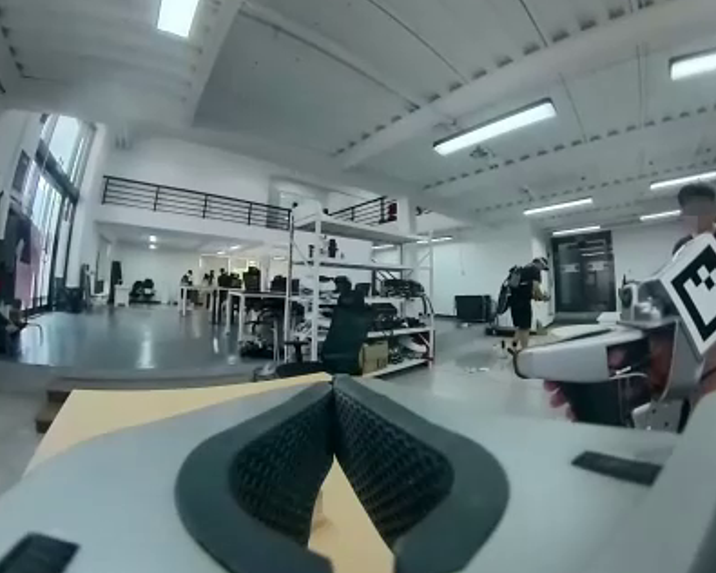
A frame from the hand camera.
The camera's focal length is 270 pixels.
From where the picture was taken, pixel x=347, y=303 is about 2370 mm away.
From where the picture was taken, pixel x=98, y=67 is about 1170 mm away.
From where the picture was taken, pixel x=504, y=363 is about 3878 mm away.
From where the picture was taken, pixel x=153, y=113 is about 1723 mm away.
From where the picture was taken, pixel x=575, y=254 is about 5212 mm away.
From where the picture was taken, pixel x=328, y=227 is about 2835 mm away.
